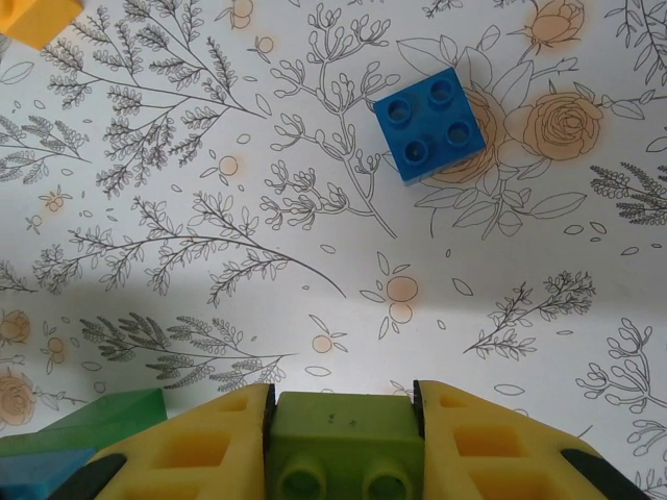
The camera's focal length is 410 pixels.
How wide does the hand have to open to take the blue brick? Best guess: 3.2 cm.
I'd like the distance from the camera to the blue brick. Close to 14.7 cm.
